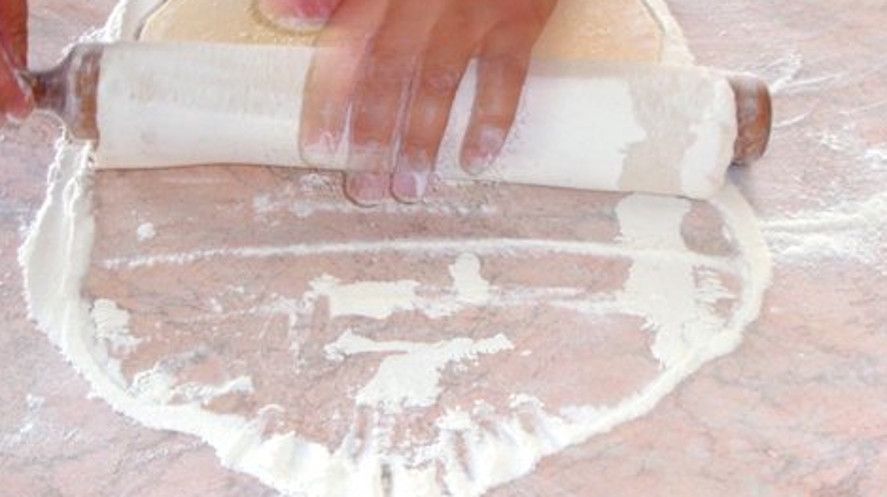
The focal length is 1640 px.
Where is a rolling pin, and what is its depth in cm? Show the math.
Location: (538, 144)
Edges: (38, 99), (765, 133)
Span in the image = sqrt((765 - 38)**2 + (133 - 99)**2) = 728 px
Actual span ~ 41.0 cm
Depth = focal length * actual span / span in the image = 1640 * 41.0 / 728 = 92.4 cm
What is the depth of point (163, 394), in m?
0.85
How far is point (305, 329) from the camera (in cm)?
87.8
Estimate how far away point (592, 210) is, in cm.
94.6
